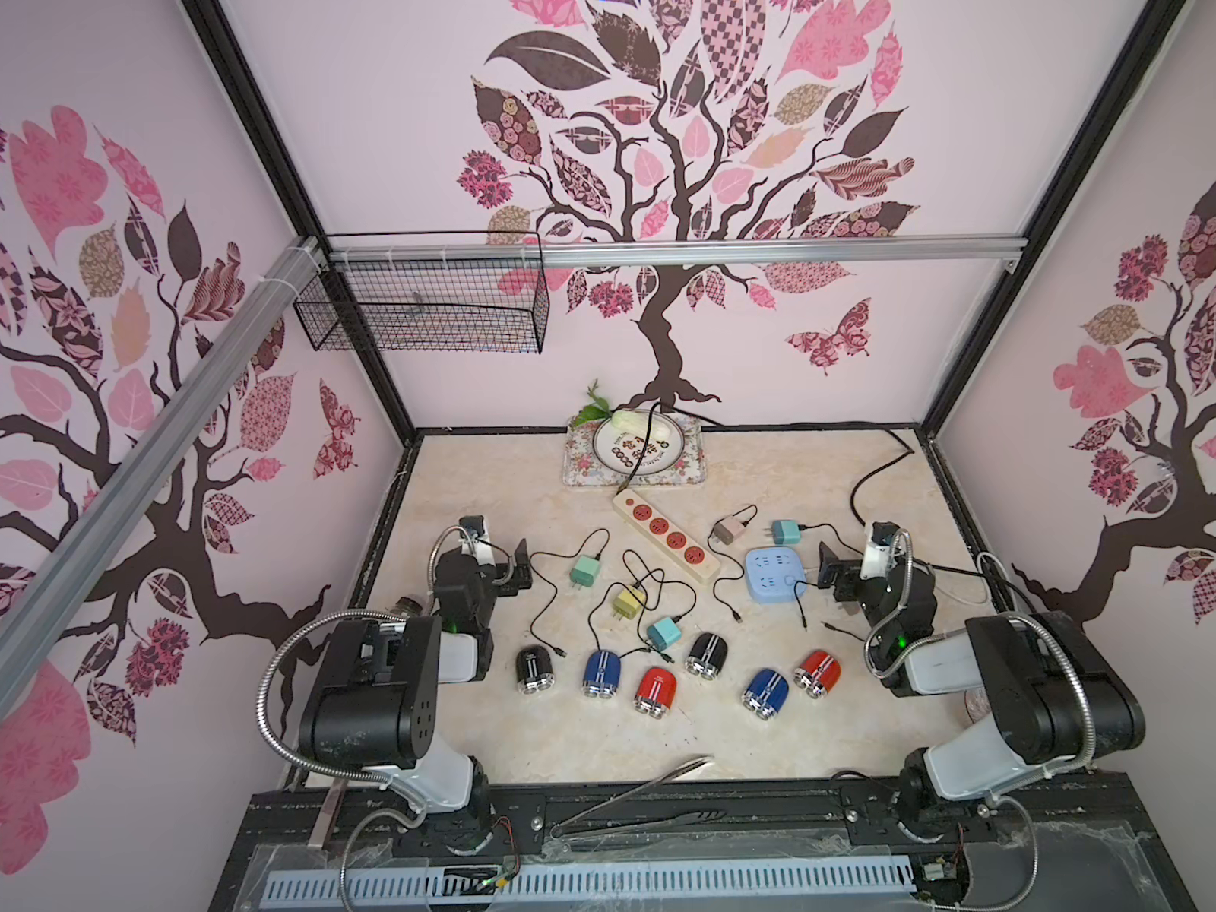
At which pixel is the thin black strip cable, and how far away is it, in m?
(706, 425), 1.252 m
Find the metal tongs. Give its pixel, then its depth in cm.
(675, 772), 78.9 cm
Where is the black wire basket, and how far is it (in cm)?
(412, 292), 95.6 cm
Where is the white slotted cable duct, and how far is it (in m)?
(774, 873), 0.719 m
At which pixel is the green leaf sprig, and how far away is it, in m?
(600, 410), 1.211 m
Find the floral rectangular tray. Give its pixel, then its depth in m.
(581, 467), 1.159 m
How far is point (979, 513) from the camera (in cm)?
112.7
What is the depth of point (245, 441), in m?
0.777
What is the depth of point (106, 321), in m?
0.574
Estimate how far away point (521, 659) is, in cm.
87.2
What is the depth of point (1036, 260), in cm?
94.1
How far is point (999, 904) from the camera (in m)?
0.691
